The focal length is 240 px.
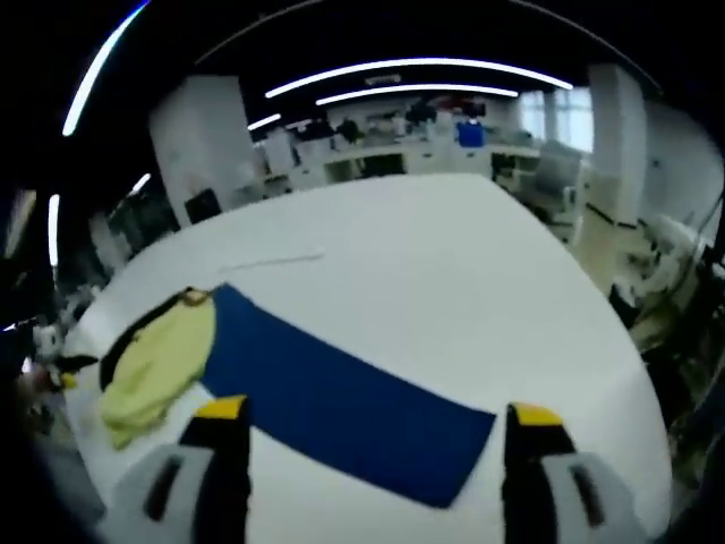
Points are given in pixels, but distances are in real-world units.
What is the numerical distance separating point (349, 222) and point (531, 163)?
8.994 ft

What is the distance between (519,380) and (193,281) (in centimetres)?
64.7

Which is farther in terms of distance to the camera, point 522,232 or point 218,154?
point 218,154

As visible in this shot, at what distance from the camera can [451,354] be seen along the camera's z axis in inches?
8.58

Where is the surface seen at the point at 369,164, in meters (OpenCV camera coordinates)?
(-0.052, -1.754, 2.915)

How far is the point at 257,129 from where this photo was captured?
372.0 centimetres

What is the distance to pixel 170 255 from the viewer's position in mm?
722

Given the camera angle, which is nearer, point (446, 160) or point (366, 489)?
point (366, 489)

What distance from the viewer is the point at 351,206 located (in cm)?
62.6

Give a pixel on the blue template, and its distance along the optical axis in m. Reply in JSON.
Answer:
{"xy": [340, 402], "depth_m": 0.194}

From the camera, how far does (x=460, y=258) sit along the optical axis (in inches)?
13.55

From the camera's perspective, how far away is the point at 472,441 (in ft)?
0.48

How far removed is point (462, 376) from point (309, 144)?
8.206 ft

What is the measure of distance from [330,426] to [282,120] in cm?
571.6

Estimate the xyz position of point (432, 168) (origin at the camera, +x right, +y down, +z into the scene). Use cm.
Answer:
(54.4, -116.3, 194.9)

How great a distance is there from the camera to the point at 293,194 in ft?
3.08

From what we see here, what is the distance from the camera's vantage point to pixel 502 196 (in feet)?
1.86

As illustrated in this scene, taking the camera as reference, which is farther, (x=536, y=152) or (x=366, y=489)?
(x=536, y=152)
